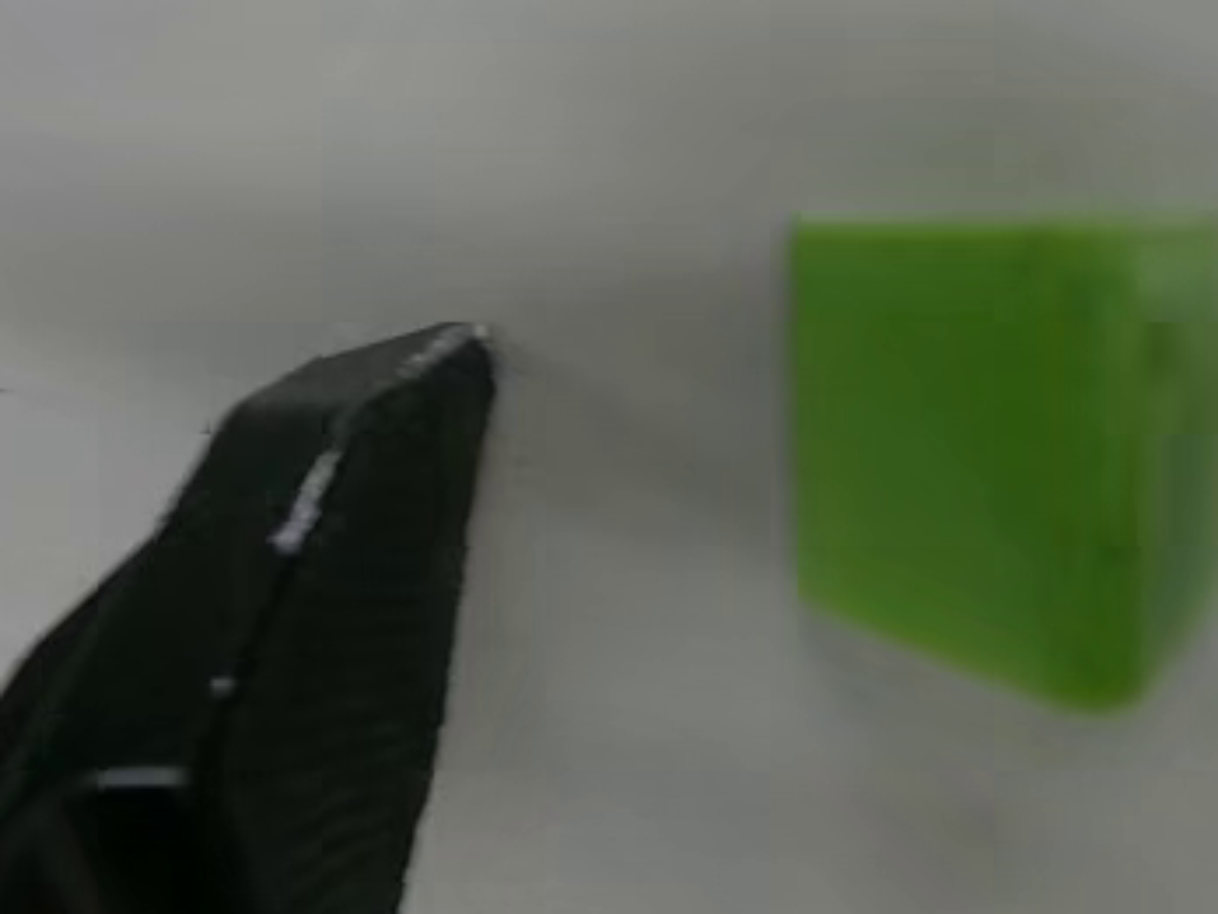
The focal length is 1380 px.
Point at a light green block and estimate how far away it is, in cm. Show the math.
Location: (1006, 390)
Endpoints: (1004, 225), (1004, 677)
Size in pixels = 677 − 225 = 452 px
Real size ≈ 2.9 cm
Distance from the camera = focal length × real size / size in pixels = 1380 × 2.9 / 452 = 8.9 cm
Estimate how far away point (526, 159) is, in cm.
10.2
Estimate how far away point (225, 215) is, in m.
0.10
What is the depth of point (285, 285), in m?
0.10
